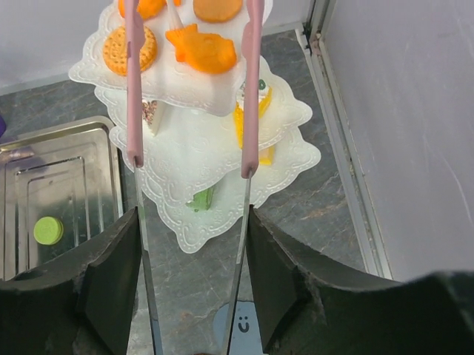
How far should you strafe to line up with the orange fish pastry? Reply in plain English.
0.7 cm to the right, approximately.
How far forward until the jaws are level with the orange fish pastry? Reply in plain English.
Estimated 16.0 cm.
